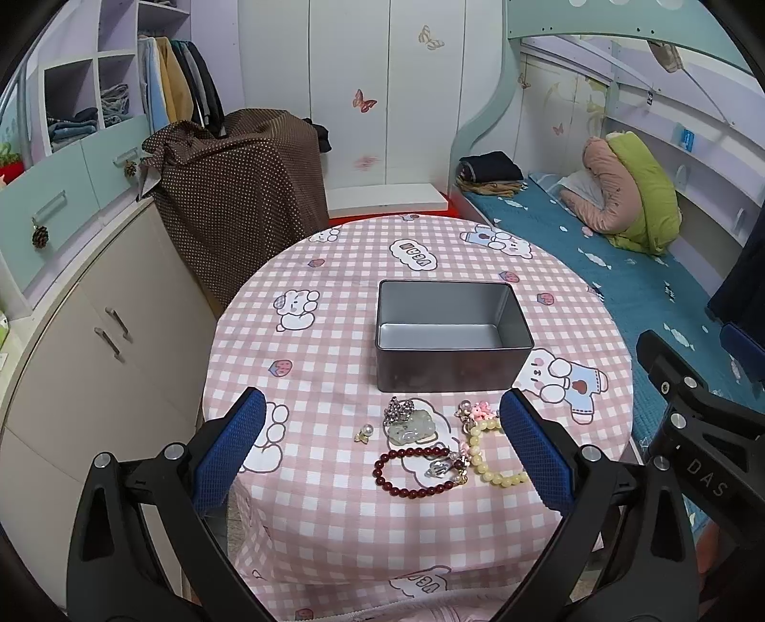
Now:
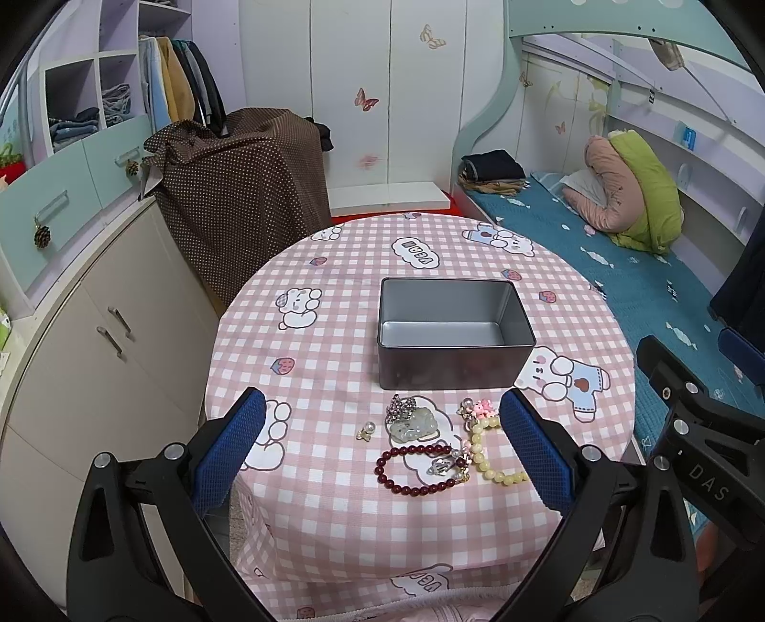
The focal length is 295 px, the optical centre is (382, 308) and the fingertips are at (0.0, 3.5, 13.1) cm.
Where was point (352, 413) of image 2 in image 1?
[350, 415]
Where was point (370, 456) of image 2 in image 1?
[368, 458]
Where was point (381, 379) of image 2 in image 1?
[379, 381]
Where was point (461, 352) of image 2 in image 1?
[459, 355]
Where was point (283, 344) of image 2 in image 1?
[281, 346]
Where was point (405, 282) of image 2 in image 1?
[403, 284]
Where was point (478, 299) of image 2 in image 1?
[476, 301]
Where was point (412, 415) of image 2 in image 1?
[410, 417]
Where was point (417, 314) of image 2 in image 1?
[415, 316]
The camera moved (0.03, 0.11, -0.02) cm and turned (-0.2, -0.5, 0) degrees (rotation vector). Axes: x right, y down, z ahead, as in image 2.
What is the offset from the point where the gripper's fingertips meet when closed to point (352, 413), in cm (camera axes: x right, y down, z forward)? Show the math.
Match in image 1: (350, 415)
Lens distortion: small
Corrected for the turn = (350, 415) rotated by (0.2, 0.5, 0) degrees = (353, 414)
Disparity in x = 353 - 352 = 1 px, too small to triangulate
Depth by eye ≈ 26.9 cm
Right of the camera ≈ -2.9 cm
Down from the camera ≈ 10.1 cm
From the fingertips = (right, down, depth) - fingertips = (-2.9, 10.1, 26.9) - (0.0, 3.5, 13.1) = (-2.9, 6.6, 13.8) cm
Between the fingers? no
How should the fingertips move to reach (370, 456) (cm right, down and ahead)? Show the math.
Match in image 1: (368, 458)
Lens distortion: small
Corrected for the turn = (368, 458) rotated by (0.2, 0.5, 0) degrees = (371, 457)
Disparity in x = 371 - 370 = 1 px, too small to triangulate
Depth by eye ≈ 23.7 cm
Right of the camera ≈ -1.1 cm
Down from the camera ≈ 13.1 cm
From the fingertips = (right, down, depth) - fingertips = (-1.1, 13.1, 23.7) - (0.0, 3.5, 13.1) = (-1.1, 9.6, 10.6) cm
Between the fingers? no
